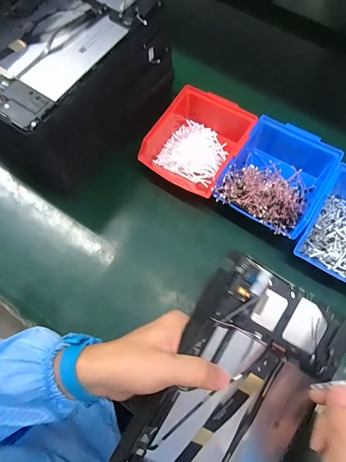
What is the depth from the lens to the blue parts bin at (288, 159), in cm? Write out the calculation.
Edges: (329, 145), (281, 234)
True size across the line of sight ≈ 13.9 cm
Size in pixels = sqrt((329 - 281)^2 + (234 - 145)^2) = 101 px
Focal length ≈ 300 px
Depth = focal length * true size / size in pixels = 300 * 13.9 / 101 = 41.3 cm
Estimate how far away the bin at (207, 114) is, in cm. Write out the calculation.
Edges: (222, 97), (167, 181)
True size across the line of sight ≈ 14.6 cm
Size in pixels = sqrt((222 - 167)^2 + (181 - 97)^2) = 100 px
Depth = focal length * true size / size in pixels = 300 * 14.6 / 100 = 43.8 cm
